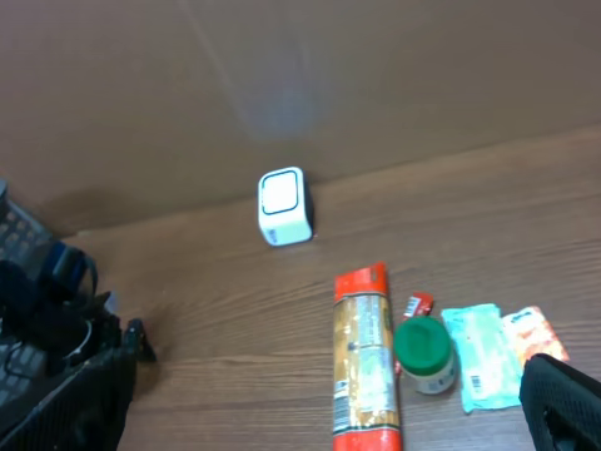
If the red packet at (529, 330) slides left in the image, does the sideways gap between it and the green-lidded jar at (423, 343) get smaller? Yes
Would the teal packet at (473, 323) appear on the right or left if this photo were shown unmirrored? Right
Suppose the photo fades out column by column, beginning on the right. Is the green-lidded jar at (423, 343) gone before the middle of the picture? Yes
